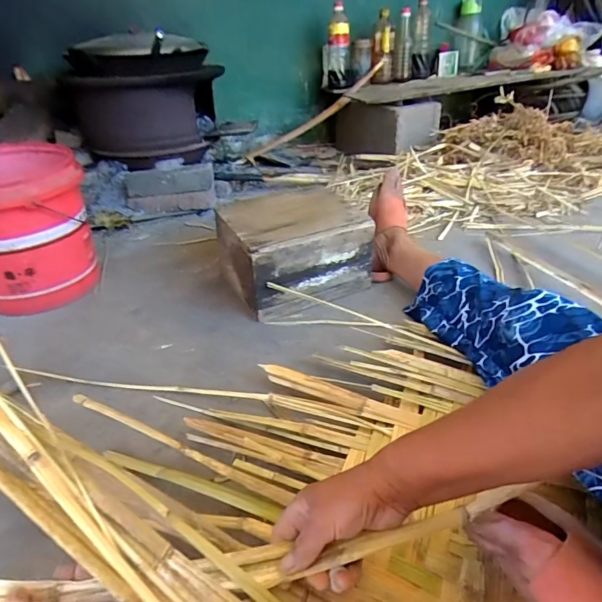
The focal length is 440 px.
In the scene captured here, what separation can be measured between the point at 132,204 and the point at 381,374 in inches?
38.09

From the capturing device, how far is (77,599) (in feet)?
1.089

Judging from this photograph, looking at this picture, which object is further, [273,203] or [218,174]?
[218,174]

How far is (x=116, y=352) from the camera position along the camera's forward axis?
77.4cm

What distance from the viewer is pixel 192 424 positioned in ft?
1.951

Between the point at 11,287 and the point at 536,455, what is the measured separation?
3.001 feet

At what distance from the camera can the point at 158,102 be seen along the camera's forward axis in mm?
1221

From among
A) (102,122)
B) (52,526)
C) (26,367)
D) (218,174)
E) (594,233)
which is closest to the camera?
(52,526)

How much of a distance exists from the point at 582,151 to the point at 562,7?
0.821 meters

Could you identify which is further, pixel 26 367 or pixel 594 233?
pixel 594 233

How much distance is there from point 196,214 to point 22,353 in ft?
2.238

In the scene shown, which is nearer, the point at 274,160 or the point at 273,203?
the point at 273,203

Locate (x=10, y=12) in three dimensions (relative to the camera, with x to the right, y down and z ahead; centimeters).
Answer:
(-84.5, -83.7, 126.8)

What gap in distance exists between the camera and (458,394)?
0.627 metres

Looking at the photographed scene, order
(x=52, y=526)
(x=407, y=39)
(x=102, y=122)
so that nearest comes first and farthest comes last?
1. (x=52, y=526)
2. (x=102, y=122)
3. (x=407, y=39)

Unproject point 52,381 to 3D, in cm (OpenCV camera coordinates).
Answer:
(-40.3, 13.1, 70.9)

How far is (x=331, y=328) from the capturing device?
0.802 meters

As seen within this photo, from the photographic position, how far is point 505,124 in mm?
1516

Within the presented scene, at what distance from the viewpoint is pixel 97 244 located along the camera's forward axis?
1.170 m

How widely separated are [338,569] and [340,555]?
0.035 feet

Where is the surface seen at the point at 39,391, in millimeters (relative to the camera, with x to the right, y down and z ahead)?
(-418, 145, 698)

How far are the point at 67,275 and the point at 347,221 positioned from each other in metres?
0.575

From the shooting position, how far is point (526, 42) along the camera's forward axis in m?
1.815
